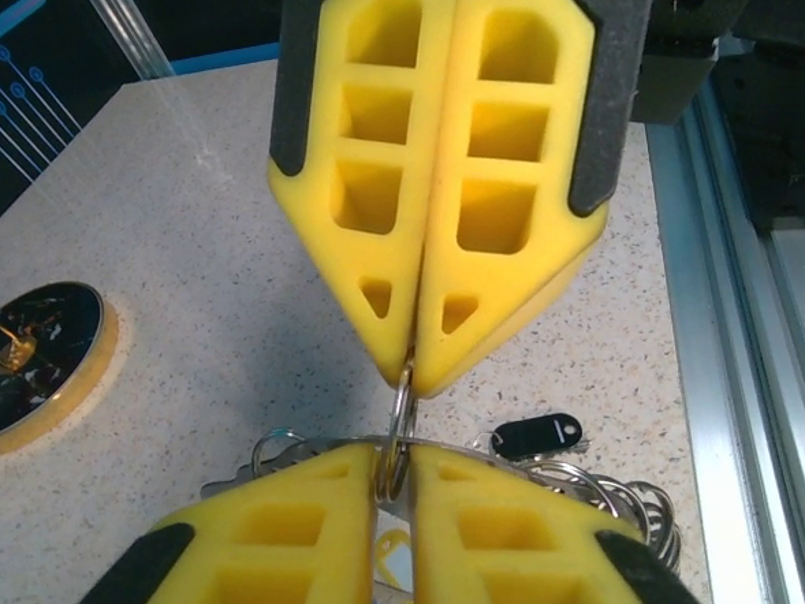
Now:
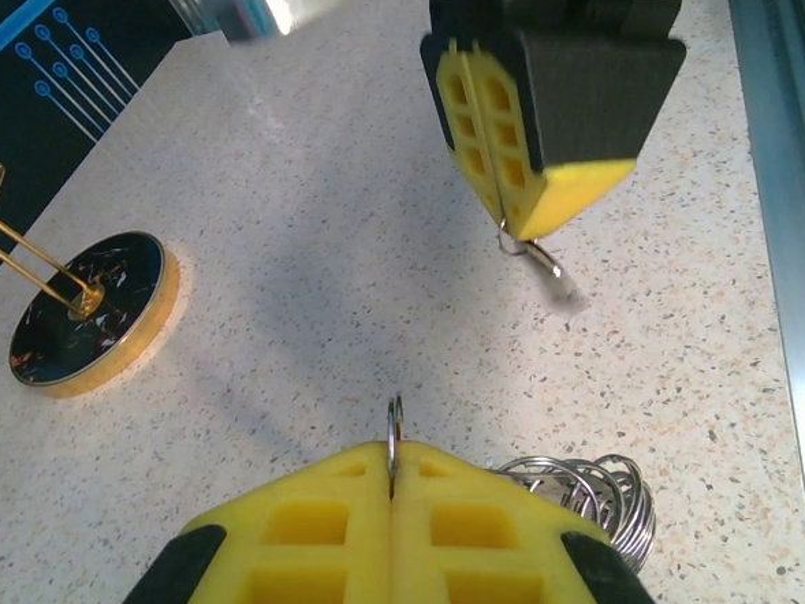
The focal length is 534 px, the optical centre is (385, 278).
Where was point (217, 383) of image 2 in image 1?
[155, 444]
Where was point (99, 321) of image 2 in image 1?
[28, 376]
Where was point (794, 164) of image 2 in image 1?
[695, 251]
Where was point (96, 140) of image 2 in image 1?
[32, 179]
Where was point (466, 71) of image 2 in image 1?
moved
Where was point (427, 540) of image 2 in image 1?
on the gripper
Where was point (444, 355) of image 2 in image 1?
[385, 421]
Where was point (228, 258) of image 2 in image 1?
[171, 313]
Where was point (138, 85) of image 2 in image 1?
[81, 126]
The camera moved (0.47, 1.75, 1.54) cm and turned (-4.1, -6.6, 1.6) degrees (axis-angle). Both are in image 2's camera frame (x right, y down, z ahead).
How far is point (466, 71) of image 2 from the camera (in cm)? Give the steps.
Match in image 1: it moved, so can't triangulate
Depth by eye ≈ 15.0 cm
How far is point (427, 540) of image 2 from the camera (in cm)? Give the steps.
Match in image 1: it moves with the camera, so can't triangulate
Depth by eye ≈ 6.2 cm
